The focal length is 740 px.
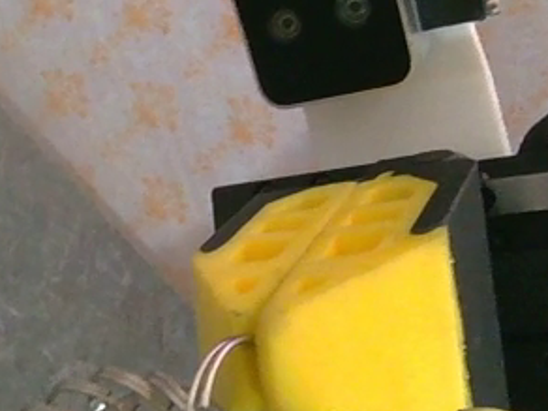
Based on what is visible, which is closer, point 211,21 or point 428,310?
point 428,310

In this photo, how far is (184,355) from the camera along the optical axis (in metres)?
0.667

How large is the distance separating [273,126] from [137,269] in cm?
18.2

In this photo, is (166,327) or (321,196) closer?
(321,196)

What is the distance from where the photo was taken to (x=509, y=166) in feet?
0.580

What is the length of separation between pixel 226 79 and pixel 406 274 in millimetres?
570

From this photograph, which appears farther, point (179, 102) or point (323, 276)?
point (179, 102)

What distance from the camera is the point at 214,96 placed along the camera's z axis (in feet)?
2.218

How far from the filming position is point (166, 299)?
694mm

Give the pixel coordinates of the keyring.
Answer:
[213,380]

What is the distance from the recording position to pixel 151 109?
69.6 cm

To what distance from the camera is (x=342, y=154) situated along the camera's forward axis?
0.645 ft

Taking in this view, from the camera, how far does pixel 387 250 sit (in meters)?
0.119

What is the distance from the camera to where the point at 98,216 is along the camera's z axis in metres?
0.690

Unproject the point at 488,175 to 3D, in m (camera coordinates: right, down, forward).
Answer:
(0.052, -0.007, 0.179)

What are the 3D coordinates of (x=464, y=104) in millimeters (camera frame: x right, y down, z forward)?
(47, -25, 183)

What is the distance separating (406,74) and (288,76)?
3.0cm

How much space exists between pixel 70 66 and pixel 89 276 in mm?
208
